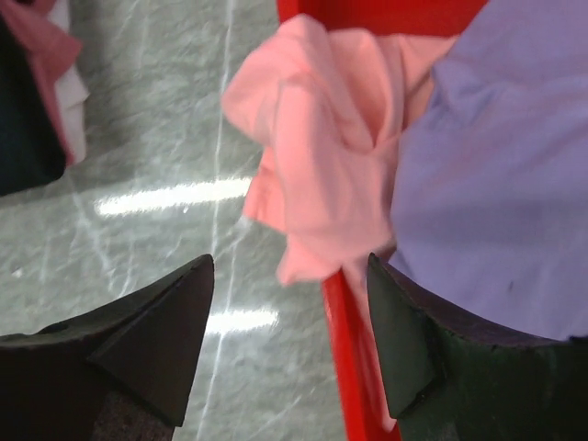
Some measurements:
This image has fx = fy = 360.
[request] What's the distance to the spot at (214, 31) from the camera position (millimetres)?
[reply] ~303 mm.
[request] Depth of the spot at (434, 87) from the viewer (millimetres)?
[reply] ~255 mm.
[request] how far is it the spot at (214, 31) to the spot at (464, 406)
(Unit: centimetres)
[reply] ~32.3 cm.
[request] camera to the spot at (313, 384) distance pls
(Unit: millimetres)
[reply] ~328 mm.
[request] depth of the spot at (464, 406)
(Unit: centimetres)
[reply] ~6.2 cm.
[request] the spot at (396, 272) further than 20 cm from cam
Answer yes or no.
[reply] No.
